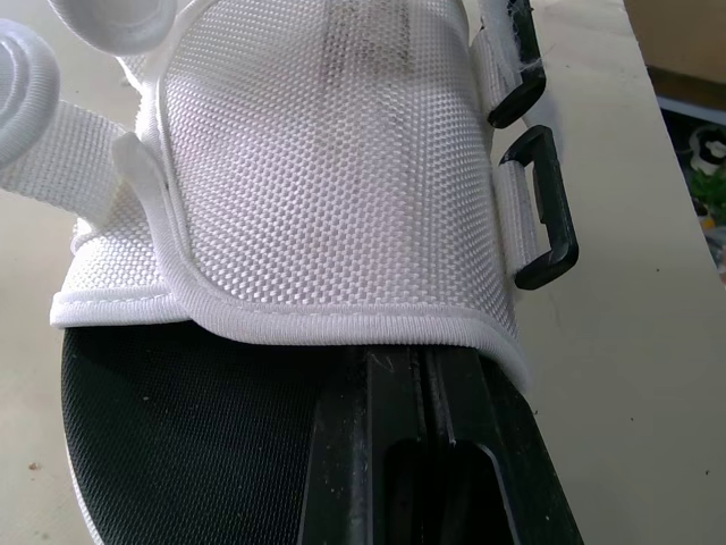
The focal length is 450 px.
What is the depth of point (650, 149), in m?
0.179
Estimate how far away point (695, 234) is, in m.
0.148
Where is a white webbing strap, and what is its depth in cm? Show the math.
Position in the image: (66, 173)
Opposite edges: (50, 204), (87, 111)
Size in the image = √((87 − 50)² + (204 − 111)²) = 100 px
Actual size ≈ 2.0 cm
Distance = focal length × actual size / size in the image = 450 × 2.0 / 100 = 9.0 cm
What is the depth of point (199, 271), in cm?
8.1
